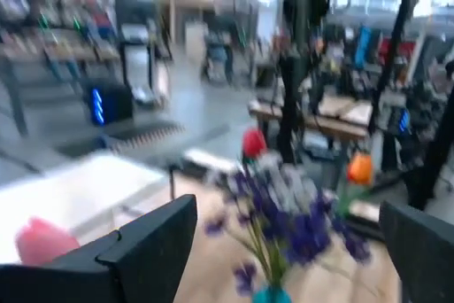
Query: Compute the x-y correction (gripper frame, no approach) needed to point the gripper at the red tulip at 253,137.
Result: Shift 0.03 m to the left and 0.07 m down.
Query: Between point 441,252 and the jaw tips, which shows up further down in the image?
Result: Point 441,252 is further down in the image.
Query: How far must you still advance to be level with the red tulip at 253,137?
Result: 0.35 m forward.
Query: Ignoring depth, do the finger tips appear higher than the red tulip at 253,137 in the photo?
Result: No.
